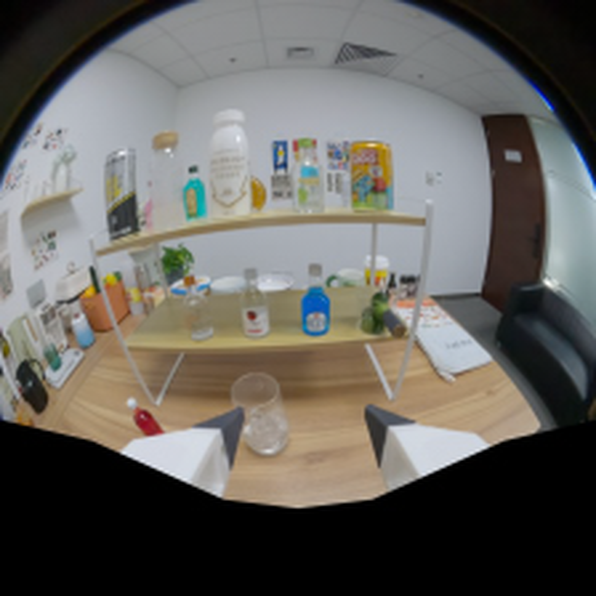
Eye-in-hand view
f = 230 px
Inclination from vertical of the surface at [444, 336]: 88°
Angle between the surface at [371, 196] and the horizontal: 84°
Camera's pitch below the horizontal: 24°
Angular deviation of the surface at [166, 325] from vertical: 90°
